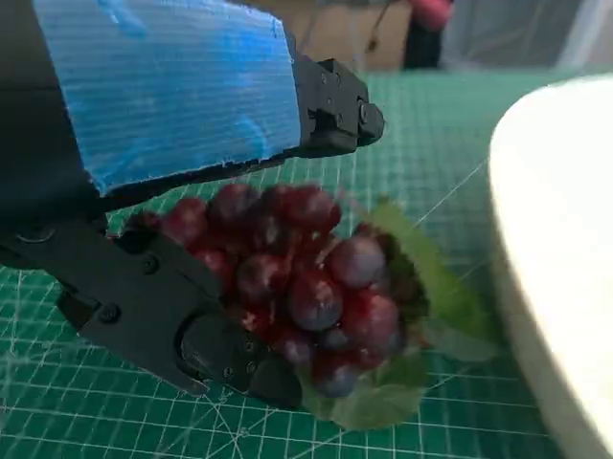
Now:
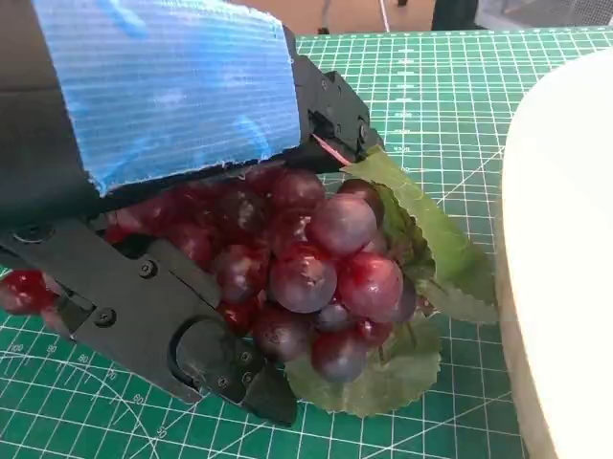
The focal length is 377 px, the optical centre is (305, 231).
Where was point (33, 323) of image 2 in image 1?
hidden
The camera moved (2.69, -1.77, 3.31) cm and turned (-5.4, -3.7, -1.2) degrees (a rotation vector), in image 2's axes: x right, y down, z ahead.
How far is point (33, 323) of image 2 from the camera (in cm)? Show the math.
Same point in image 1: hidden, so can't triangulate
Estimated depth: about 16.6 cm
